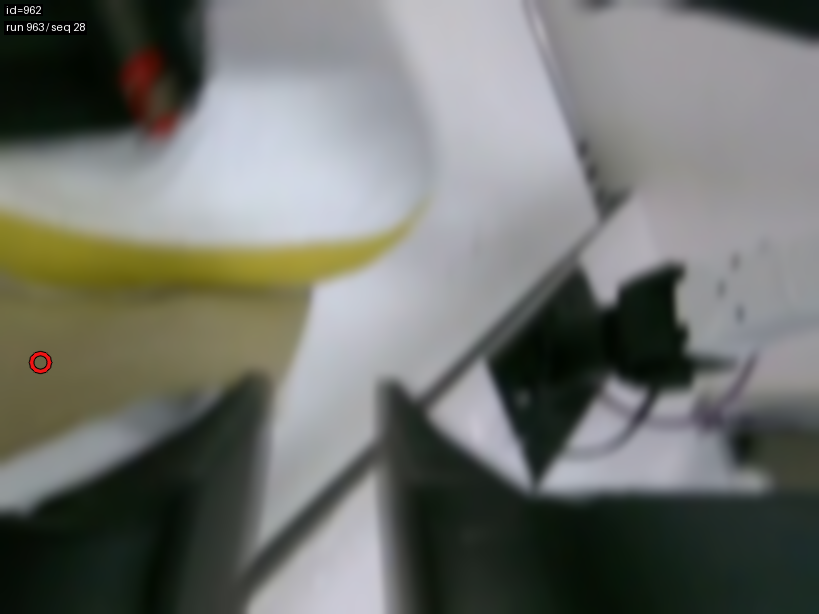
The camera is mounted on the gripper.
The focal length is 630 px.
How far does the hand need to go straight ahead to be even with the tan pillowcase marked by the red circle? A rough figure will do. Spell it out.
five centimetres
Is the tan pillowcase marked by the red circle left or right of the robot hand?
left
